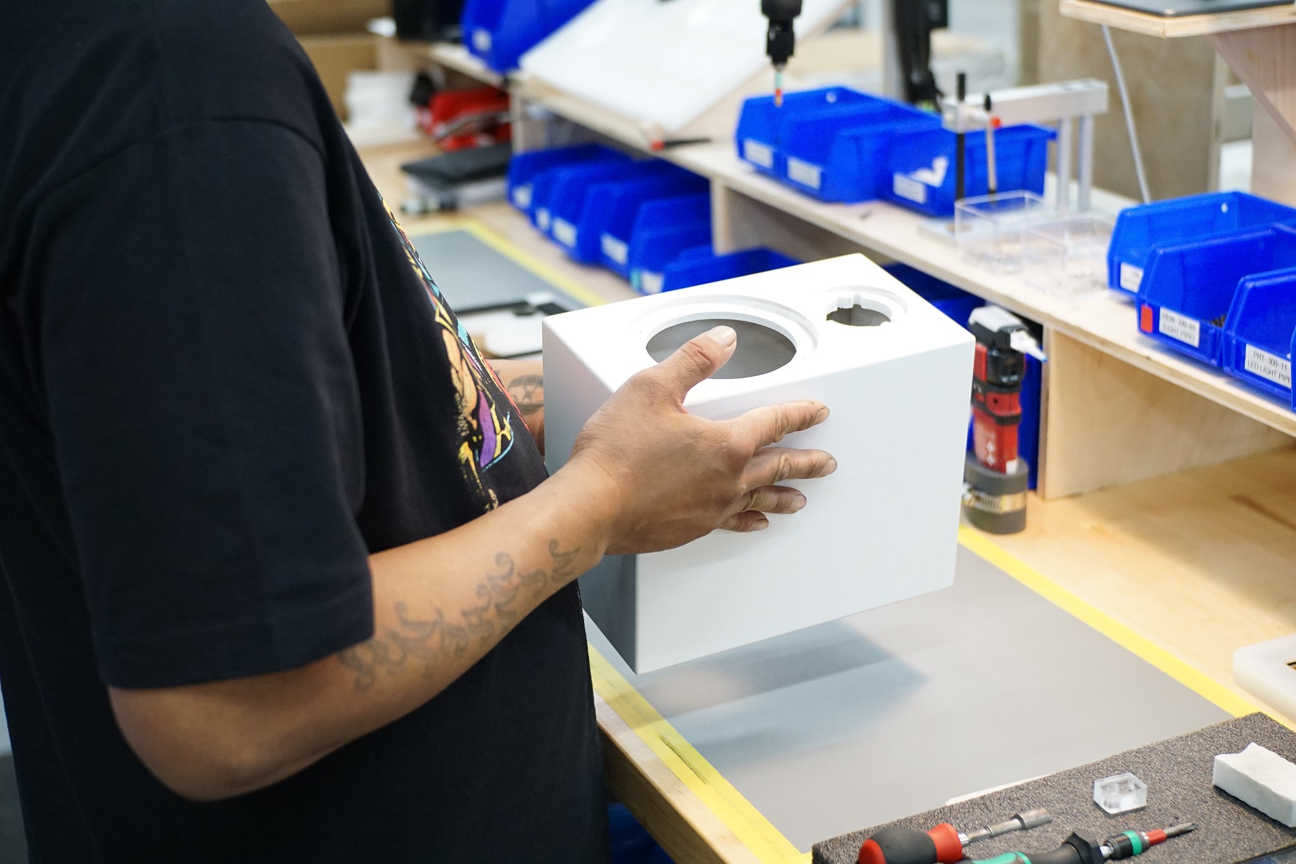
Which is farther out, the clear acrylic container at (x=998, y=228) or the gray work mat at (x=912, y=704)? the clear acrylic container
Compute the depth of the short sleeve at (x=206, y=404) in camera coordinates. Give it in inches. 40.6 in
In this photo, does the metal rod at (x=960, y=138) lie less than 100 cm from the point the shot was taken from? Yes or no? no
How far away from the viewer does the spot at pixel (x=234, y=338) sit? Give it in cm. 103.2 cm
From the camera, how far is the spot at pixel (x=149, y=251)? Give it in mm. 1027 mm
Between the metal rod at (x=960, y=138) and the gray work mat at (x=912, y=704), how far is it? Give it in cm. 66.1 cm
